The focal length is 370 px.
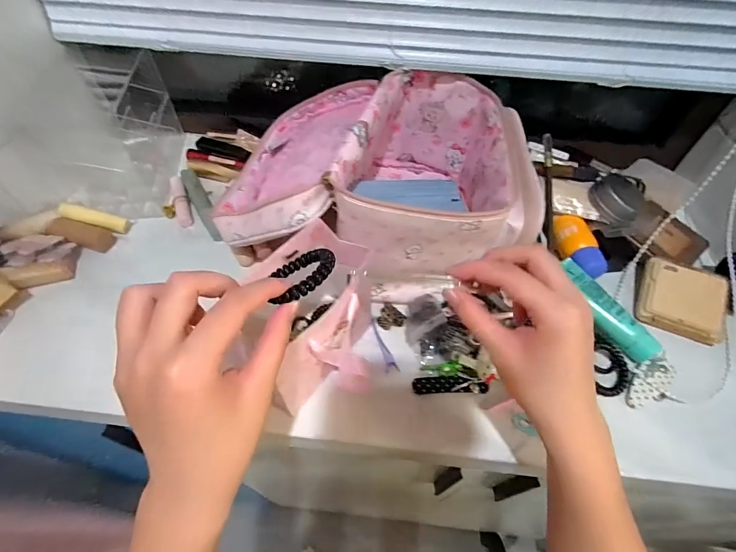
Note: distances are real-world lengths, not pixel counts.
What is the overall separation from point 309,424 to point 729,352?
43.0 centimetres

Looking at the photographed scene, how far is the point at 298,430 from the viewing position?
12.73 inches

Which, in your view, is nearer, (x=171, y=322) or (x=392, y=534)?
(x=171, y=322)

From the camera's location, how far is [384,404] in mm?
346

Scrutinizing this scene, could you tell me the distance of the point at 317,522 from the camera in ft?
3.865

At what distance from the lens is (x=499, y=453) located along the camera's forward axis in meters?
0.322

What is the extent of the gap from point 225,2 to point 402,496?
1324mm

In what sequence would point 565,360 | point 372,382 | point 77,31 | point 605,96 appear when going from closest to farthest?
point 565,360 → point 372,382 → point 77,31 → point 605,96

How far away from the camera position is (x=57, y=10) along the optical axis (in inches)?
16.82

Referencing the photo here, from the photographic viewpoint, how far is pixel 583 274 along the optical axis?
39.6 centimetres

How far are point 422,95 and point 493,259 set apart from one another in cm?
30.2

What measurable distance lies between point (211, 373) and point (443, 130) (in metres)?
0.419

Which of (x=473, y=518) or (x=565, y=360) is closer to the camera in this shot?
(x=565, y=360)

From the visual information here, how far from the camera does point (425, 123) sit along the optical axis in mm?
480

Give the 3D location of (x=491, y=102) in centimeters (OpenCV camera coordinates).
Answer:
(13.7, -19.3, 41.4)

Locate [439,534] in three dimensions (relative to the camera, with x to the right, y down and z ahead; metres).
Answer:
(0.225, 0.810, 1.164)

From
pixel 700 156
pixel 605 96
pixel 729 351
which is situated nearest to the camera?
pixel 729 351

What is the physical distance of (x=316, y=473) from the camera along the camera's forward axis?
4.000 ft

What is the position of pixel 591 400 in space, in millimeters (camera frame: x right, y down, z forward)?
(138, 77, 231)

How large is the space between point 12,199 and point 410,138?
0.477m

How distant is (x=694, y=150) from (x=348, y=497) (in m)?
1.246

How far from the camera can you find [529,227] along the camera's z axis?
0.334 metres

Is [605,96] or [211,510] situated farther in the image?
[605,96]
